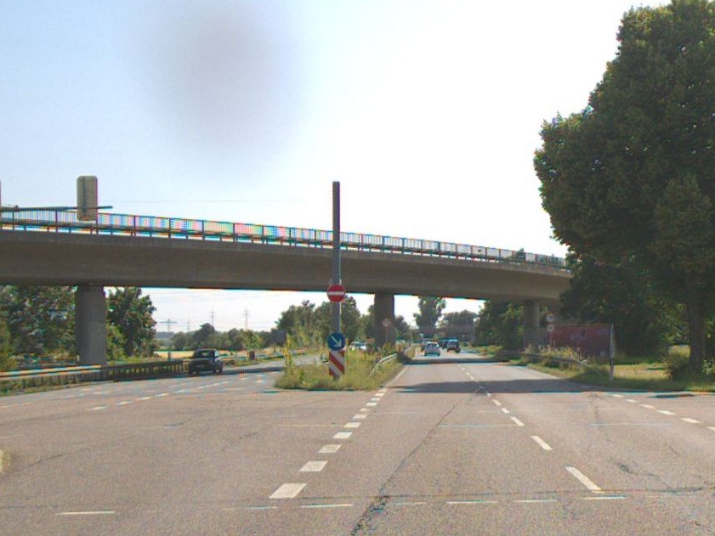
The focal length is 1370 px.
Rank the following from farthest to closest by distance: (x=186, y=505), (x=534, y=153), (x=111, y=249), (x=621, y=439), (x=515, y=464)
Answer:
(x=111, y=249) > (x=534, y=153) > (x=621, y=439) > (x=515, y=464) > (x=186, y=505)

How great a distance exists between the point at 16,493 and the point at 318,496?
10.3 ft

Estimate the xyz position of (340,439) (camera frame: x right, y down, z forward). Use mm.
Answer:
(-270, 2635, 22054)

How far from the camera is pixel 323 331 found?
44.8 m

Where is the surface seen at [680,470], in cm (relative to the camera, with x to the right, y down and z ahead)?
(395, 235, 1646)

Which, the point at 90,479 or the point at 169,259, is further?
the point at 169,259

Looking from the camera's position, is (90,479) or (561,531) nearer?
(561,531)

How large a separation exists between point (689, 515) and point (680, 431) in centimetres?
1197

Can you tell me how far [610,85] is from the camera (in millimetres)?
54630

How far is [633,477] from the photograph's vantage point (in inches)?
616

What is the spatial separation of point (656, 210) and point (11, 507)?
4100 cm

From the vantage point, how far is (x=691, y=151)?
5340cm

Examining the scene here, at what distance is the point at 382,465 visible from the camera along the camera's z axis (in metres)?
17.3

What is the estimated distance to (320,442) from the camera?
2127 centimetres

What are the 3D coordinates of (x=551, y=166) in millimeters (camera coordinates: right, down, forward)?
(7823, -3944, 55320)

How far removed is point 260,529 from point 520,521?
2239 millimetres

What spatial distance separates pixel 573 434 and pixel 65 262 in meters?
52.3

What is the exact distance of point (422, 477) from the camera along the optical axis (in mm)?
15696

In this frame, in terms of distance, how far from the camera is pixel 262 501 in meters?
13.4

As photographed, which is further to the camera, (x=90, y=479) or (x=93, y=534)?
(x=90, y=479)

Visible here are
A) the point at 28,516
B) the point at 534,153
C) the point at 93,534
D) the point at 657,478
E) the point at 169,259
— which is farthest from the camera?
the point at 169,259

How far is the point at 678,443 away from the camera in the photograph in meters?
20.7

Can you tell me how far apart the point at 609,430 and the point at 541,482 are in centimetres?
924
